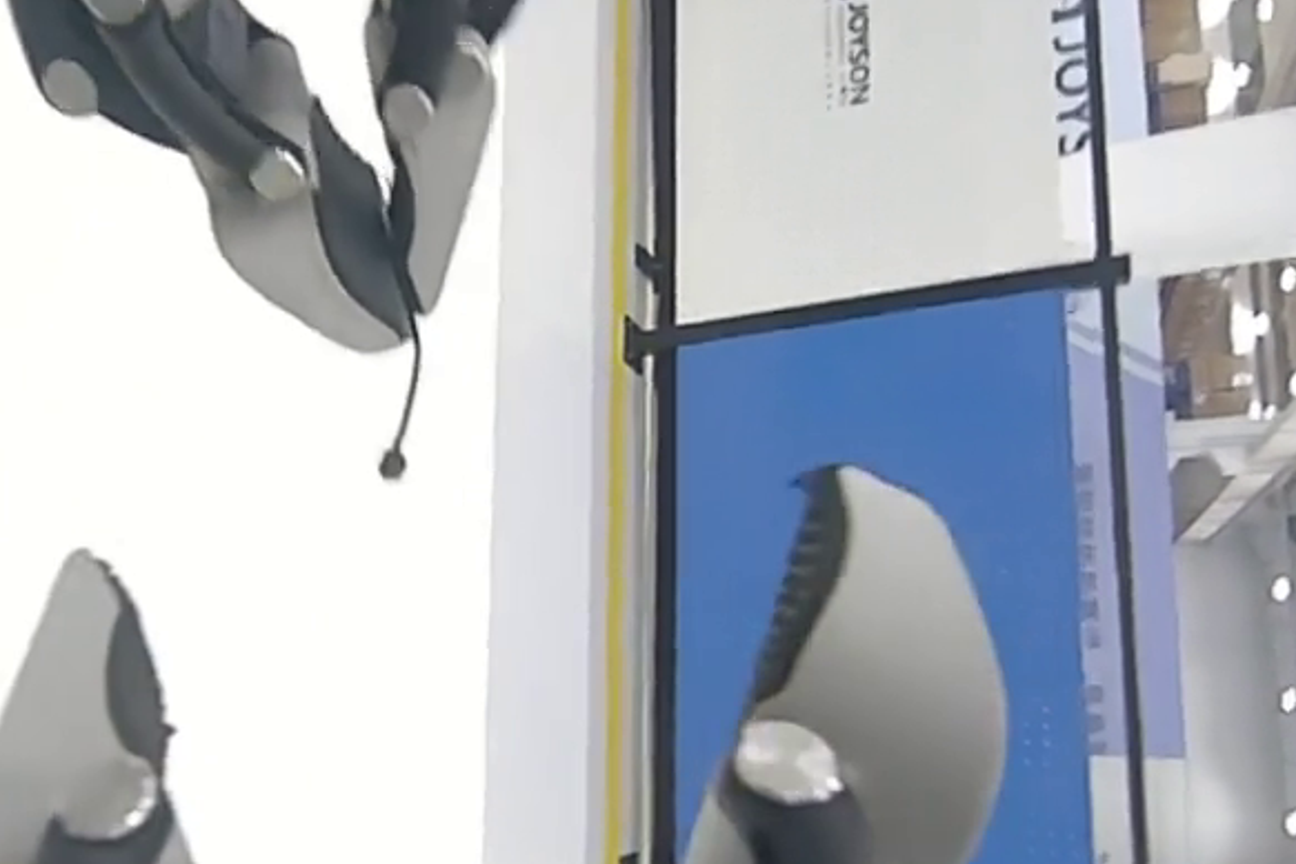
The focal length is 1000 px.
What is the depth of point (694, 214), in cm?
186.2
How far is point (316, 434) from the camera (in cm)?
43.8
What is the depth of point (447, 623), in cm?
52.4
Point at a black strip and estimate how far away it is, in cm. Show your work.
Position in the image: (1090, 274)
Edge pixels: (651, 341), (1130, 268)
Apparent size = √((1130 - 651)² + (341 - 268)²) = 485 px
Physical size ≈ 77.4 cm
Distance from the camera = focal length × physical size / apparent size = 1000 × 77.4 / 485 = 159.6 cm
